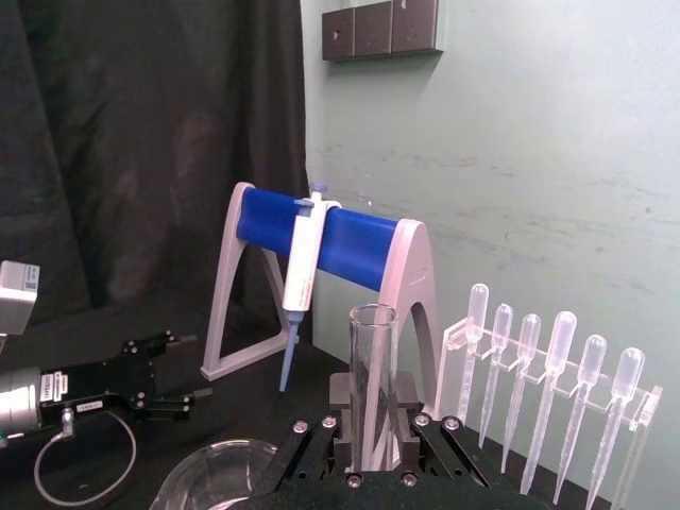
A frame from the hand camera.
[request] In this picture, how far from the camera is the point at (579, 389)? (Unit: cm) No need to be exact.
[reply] Approximately 31 centimeters.
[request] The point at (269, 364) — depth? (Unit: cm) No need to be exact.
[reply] Approximately 64 centimeters.
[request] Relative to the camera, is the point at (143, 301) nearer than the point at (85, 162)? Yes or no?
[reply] No.
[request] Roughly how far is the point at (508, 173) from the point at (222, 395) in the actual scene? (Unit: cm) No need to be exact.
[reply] Approximately 57 centimeters.
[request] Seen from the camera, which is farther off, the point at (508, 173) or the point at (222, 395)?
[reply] The point at (508, 173).
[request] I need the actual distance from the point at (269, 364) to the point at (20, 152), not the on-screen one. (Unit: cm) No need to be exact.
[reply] Approximately 51 centimeters.
